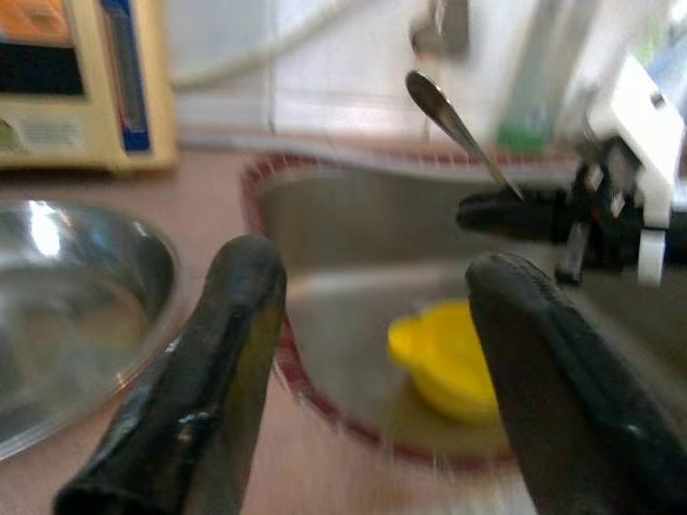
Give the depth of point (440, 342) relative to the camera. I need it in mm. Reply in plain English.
The distance from the camera to point (440, 342) is 367 mm.

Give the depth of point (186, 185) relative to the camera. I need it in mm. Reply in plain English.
The distance from the camera to point (186, 185) is 333 mm.

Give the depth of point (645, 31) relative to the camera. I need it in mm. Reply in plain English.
The distance from the camera to point (645, 31) is 506 mm.

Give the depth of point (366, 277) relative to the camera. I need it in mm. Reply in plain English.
The distance from the camera to point (366, 277) is 495 mm.

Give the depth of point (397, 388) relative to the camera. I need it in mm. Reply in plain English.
The distance from the camera to point (397, 388) is 375 mm.

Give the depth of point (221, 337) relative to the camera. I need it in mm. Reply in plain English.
The distance from the camera to point (221, 337) is 65 mm.

